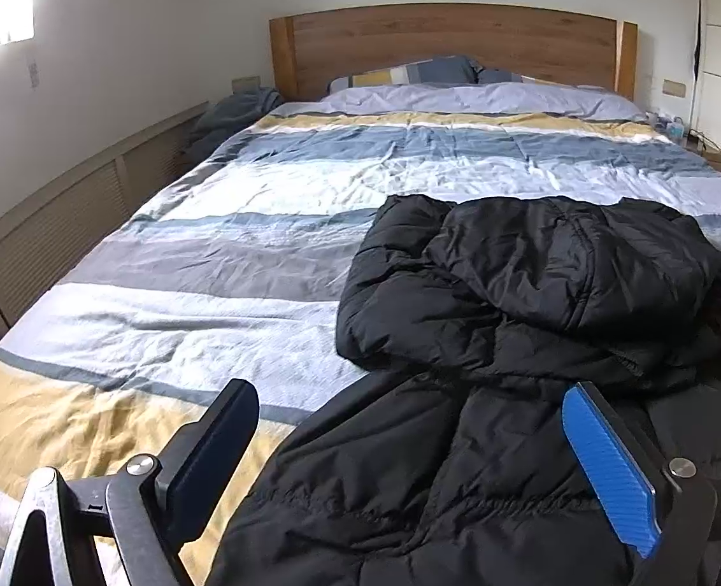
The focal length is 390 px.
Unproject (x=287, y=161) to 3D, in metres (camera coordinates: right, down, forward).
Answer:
(-0.204, -0.351, 1.010)

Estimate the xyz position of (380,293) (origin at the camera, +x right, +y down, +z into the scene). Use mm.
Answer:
(19, 1, 377)

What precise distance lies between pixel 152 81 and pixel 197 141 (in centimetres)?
41.6

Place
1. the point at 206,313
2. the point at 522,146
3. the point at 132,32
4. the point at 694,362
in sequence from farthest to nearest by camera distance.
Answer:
the point at 132,32, the point at 522,146, the point at 206,313, the point at 694,362

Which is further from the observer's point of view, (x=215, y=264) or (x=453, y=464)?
(x=215, y=264)

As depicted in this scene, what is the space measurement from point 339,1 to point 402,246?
176.9 centimetres

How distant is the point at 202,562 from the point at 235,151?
1.151 metres

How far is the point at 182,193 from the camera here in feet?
2.934

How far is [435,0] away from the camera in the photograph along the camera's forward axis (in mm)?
1477

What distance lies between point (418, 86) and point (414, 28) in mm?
382

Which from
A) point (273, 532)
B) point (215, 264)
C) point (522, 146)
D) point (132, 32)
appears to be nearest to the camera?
point (273, 532)

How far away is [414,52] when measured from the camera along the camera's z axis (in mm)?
1611

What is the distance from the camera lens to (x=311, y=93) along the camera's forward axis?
1.787 metres

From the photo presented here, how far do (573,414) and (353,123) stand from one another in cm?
138.9

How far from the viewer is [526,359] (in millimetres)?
280

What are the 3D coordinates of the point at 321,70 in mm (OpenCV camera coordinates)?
(-220, -1092, 1717)

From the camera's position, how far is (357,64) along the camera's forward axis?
66.14 inches

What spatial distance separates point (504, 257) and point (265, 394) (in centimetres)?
26.6

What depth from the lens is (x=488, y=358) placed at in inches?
11.67

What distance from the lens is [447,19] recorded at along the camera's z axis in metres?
1.499

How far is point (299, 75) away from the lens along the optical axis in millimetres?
1747

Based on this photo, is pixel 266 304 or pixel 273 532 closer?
pixel 273 532
